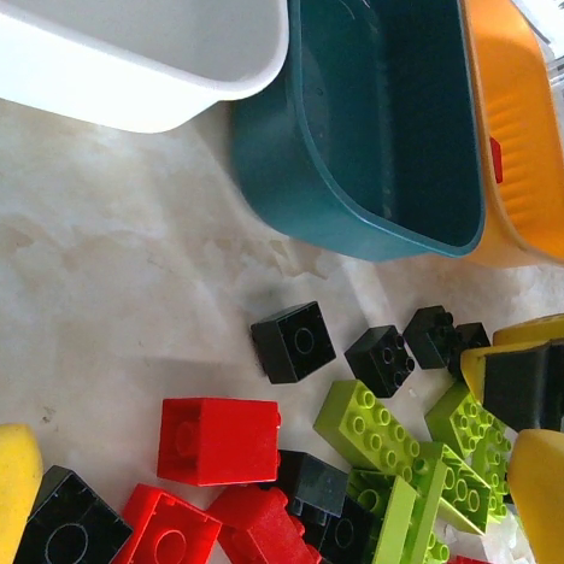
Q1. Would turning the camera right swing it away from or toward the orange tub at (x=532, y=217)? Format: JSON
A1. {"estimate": "toward"}

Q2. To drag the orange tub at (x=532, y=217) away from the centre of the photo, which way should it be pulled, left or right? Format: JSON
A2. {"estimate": "right"}

